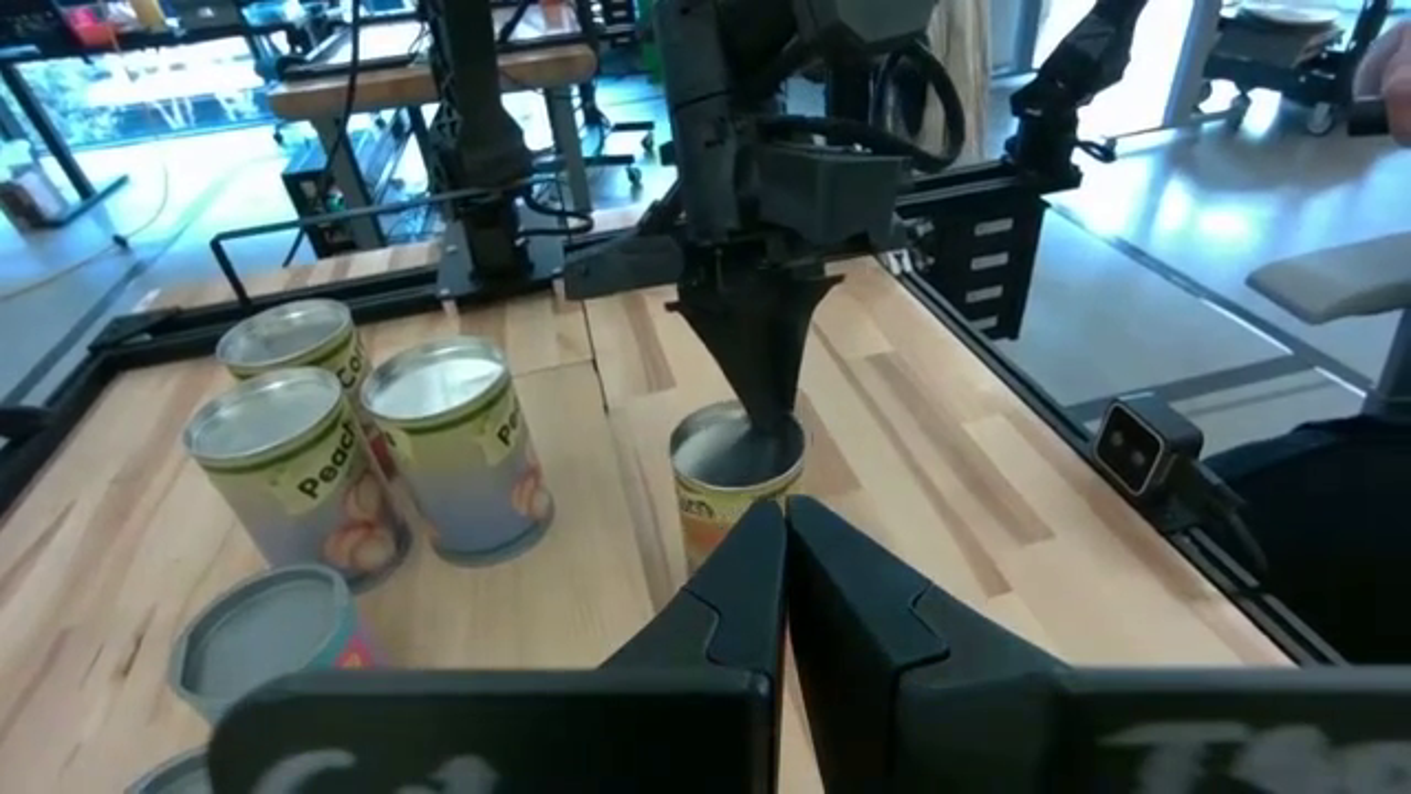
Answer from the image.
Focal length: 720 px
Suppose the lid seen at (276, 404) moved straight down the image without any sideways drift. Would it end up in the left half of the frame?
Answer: yes
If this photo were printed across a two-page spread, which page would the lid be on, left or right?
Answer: left
